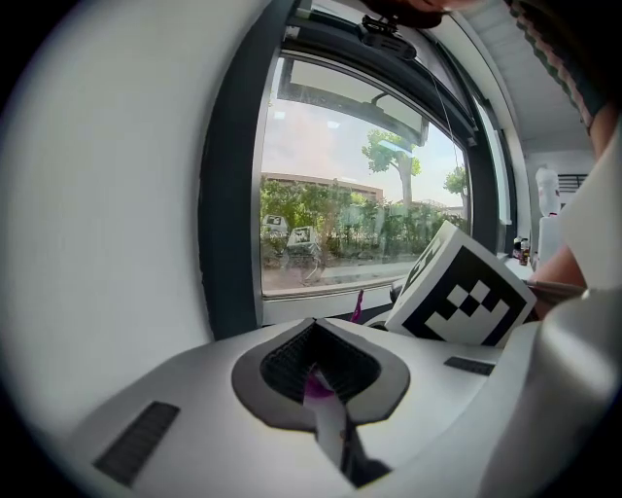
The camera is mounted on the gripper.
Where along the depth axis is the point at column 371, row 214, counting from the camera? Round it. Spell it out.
Twelve inches

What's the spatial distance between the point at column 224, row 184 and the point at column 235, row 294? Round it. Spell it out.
Three inches

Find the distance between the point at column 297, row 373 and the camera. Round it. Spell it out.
Three inches

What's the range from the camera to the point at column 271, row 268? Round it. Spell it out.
Ten inches

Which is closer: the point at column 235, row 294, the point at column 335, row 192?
The point at column 235, row 294

